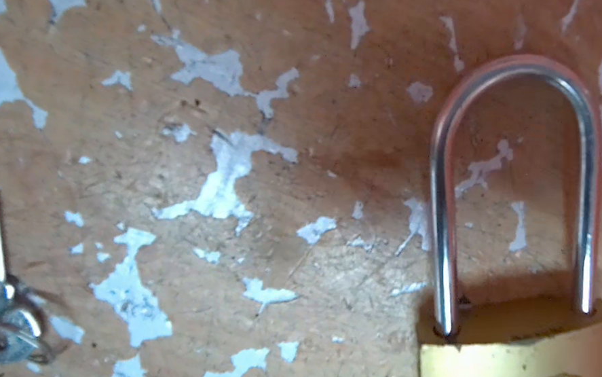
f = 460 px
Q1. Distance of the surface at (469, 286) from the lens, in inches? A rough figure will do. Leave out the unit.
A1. 5

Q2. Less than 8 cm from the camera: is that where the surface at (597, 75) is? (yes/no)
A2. No.

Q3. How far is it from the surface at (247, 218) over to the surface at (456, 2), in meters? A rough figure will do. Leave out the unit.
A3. 0.07

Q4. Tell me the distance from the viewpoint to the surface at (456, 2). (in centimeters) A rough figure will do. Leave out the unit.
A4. 10

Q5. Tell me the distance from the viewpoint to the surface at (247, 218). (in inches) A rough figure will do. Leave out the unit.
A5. 5

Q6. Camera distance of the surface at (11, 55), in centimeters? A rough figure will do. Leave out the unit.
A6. 12

